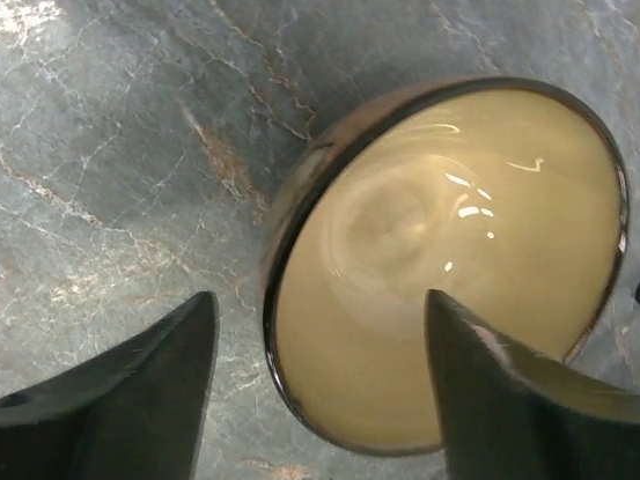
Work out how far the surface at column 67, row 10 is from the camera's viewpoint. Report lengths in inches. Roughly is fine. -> 6 inches
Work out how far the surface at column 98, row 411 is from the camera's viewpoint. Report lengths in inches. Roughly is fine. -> 3 inches
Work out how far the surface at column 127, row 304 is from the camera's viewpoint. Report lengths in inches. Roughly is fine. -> 7 inches
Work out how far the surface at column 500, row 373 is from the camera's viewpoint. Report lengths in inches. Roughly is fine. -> 3 inches
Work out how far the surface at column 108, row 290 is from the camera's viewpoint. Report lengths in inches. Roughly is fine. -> 7 inches
